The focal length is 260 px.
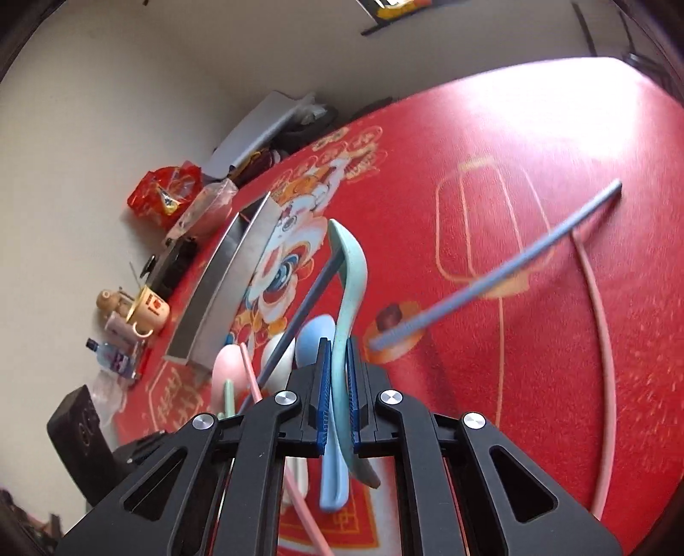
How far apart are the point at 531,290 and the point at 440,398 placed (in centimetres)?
8.2

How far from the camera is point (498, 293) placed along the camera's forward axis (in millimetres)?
138

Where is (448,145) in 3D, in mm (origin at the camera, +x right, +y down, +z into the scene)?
(126, -157, 251)

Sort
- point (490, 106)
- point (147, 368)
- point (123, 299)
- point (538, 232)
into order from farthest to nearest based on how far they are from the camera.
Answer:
1. point (123, 299)
2. point (147, 368)
3. point (490, 106)
4. point (538, 232)

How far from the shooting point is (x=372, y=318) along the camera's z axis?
0.610ft

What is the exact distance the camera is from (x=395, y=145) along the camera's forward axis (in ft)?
1.057

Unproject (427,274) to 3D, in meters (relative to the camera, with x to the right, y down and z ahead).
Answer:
(0.063, -0.007, 0.178)

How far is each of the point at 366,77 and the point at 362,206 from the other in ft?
3.490

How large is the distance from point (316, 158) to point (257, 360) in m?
0.411

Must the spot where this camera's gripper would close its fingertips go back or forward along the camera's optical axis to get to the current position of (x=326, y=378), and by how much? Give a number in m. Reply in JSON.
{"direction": "back", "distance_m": 0.037}

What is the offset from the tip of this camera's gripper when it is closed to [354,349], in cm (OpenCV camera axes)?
(0.6, -1.0, -2.2)

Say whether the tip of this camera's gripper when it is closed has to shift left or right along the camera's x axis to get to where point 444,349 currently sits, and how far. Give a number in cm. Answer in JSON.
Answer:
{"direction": "right", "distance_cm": 6.1}

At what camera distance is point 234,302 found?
0.308 m

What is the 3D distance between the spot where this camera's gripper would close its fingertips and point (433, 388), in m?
0.056

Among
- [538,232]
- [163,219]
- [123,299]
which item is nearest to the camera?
[538,232]

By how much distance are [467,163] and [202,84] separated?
145.8 centimetres

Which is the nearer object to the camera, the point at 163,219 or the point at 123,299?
the point at 123,299

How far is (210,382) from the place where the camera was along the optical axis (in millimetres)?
264

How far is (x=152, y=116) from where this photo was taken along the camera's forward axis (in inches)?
29.86

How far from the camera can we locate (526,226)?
0.146 meters

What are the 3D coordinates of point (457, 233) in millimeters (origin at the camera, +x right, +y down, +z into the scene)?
(90, -38, 181)

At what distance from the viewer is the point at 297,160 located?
0.552 m

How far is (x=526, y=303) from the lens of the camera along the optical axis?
123 millimetres

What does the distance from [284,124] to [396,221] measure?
0.975 meters

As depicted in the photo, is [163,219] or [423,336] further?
[163,219]

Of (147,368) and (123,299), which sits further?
(123,299)

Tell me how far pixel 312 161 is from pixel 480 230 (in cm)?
40.4
